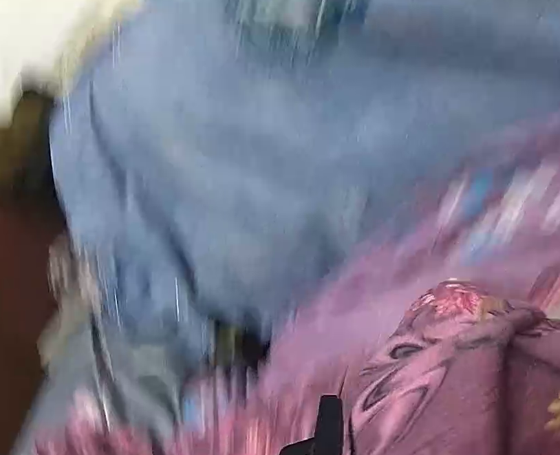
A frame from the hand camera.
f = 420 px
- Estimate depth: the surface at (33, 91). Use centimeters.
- 78.5 cm
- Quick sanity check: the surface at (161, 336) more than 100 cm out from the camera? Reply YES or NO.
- NO
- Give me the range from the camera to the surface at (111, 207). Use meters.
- 0.556 m
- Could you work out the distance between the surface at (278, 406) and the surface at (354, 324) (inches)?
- 4.0 in
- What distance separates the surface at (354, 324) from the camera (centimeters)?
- 37.2 cm
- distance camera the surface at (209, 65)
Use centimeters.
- 42.6 cm
